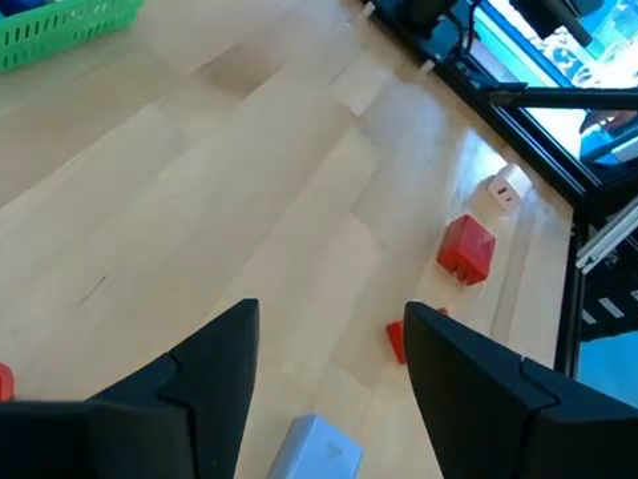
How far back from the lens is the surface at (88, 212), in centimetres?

Approximately 27.7 cm.

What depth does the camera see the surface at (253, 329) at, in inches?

3.6 in from the camera.

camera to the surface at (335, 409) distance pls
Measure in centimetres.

It's roughly 31.5 cm from the lens.

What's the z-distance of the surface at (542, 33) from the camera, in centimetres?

82.1 cm from the camera.

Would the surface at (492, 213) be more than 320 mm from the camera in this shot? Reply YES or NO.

YES

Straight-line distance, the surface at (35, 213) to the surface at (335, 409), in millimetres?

Close to 244 mm.

